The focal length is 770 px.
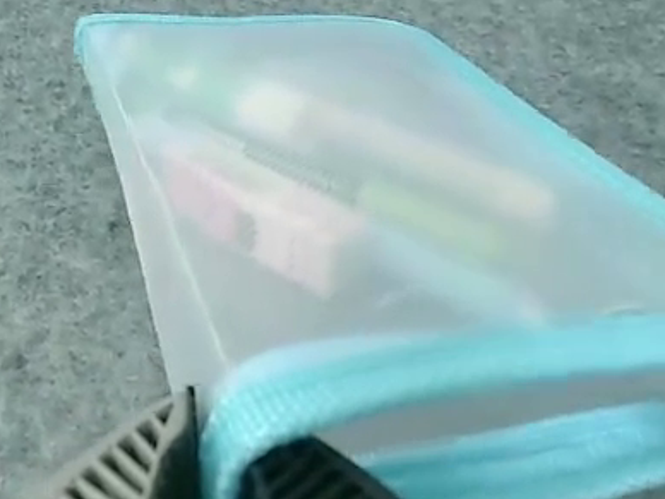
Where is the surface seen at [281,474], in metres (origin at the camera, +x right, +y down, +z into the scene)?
(-0.007, 0.032, 0.109)

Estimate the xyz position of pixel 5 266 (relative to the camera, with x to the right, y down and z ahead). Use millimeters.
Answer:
(-97, 5, 226)

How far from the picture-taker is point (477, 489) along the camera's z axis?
144 millimetres

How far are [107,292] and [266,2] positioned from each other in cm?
15.4

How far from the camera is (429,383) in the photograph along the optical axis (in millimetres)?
120

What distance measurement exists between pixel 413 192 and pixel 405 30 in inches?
4.10

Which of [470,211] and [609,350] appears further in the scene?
[470,211]

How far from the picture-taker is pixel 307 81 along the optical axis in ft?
0.888

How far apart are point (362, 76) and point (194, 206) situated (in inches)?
3.64

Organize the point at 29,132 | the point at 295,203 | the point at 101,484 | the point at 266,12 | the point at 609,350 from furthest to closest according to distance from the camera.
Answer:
the point at 266,12
the point at 29,132
the point at 295,203
the point at 609,350
the point at 101,484

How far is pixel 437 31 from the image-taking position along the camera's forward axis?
1.072ft

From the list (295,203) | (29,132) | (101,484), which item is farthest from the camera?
(29,132)

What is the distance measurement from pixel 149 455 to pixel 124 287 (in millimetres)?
124

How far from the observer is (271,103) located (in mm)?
257

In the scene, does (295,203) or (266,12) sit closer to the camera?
(295,203)

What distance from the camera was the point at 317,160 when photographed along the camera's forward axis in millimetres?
238

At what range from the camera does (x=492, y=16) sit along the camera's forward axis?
1.109ft

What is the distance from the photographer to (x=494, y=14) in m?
0.339

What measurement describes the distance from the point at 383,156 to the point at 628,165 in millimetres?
106

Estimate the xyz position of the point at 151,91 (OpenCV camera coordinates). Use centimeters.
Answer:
(-5.8, -5.1, 25.1)

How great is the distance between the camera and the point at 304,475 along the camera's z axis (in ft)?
0.357

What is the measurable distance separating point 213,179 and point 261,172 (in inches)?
0.57

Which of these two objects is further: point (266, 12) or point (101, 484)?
point (266, 12)
